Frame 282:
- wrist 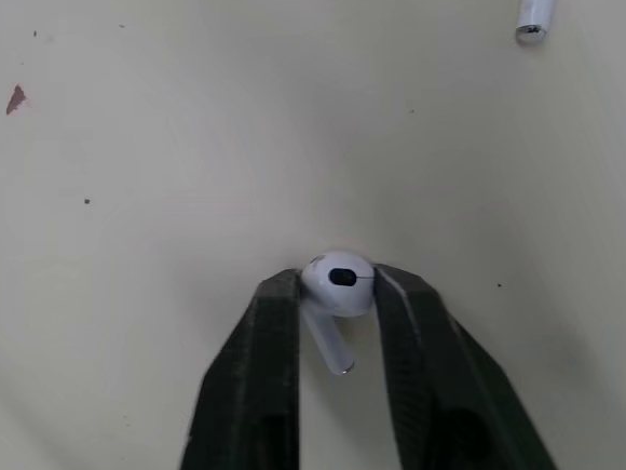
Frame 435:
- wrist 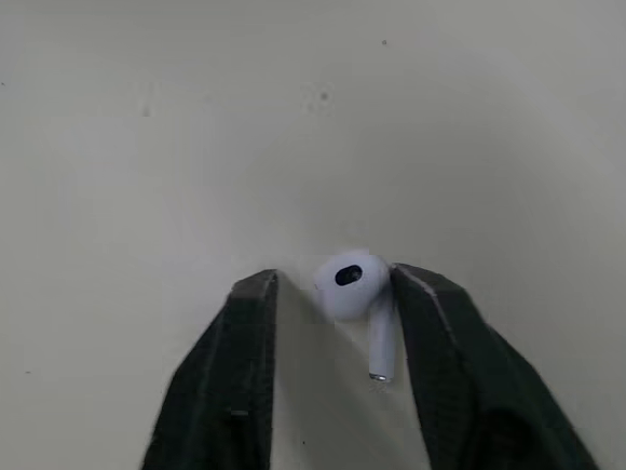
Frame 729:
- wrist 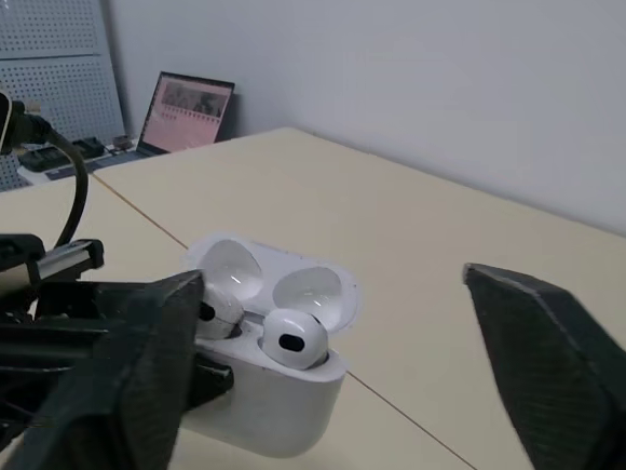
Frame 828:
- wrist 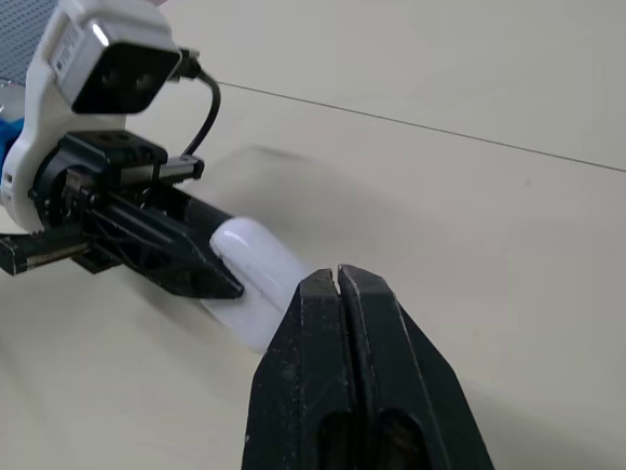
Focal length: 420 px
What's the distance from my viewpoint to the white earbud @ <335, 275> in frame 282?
9.5 cm
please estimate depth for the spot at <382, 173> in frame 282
10.1 cm
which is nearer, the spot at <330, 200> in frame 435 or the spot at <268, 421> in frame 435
The spot at <268, 421> in frame 435
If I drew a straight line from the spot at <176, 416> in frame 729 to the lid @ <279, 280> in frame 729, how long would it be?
4.6 cm
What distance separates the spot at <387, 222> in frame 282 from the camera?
10.3 cm
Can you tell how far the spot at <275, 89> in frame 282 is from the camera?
9.9 cm
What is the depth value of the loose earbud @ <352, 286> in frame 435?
9.9 cm
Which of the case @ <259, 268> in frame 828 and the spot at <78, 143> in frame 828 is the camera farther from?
The spot at <78, 143> in frame 828
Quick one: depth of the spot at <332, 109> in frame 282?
10.0 cm
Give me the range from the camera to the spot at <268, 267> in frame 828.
13.5 cm
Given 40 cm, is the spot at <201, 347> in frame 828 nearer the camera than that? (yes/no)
Yes
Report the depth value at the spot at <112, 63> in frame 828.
15.3 cm
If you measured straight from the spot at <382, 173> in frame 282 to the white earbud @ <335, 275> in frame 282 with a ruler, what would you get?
2.7 cm
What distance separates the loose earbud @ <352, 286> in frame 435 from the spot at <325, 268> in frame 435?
0.9 cm
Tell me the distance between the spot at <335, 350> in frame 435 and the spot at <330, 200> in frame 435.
3.8 cm
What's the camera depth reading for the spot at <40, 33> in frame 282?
10.5 cm
